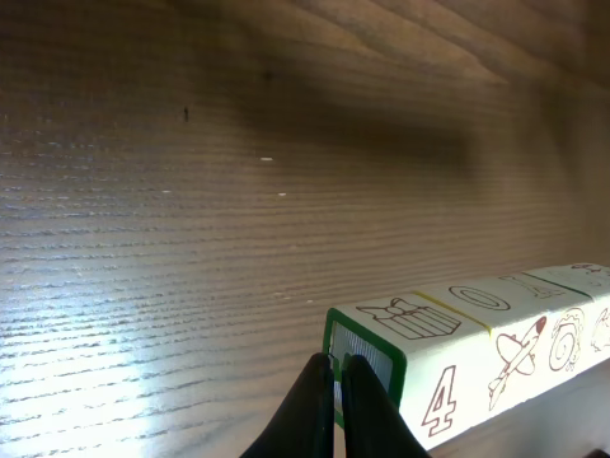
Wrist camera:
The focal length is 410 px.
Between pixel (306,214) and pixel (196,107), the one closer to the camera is pixel (196,107).
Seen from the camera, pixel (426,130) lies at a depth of 226 millimetres.
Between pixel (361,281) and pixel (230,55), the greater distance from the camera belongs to pixel (361,281).
